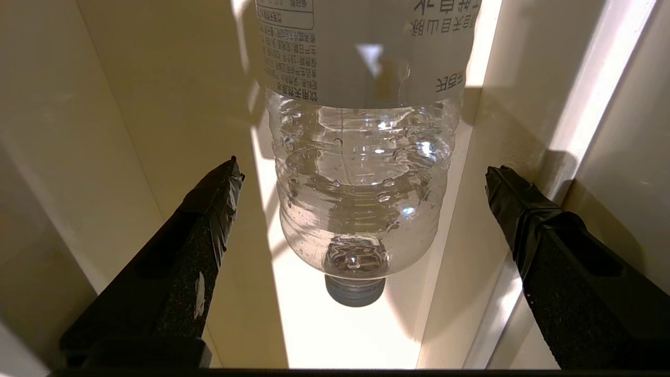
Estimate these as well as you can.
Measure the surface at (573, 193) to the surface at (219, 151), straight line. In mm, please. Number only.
153
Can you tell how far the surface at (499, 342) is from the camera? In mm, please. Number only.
164
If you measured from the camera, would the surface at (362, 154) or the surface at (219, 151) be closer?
surface at (362, 154)
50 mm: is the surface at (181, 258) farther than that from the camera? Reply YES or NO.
YES.
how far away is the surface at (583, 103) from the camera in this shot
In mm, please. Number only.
100
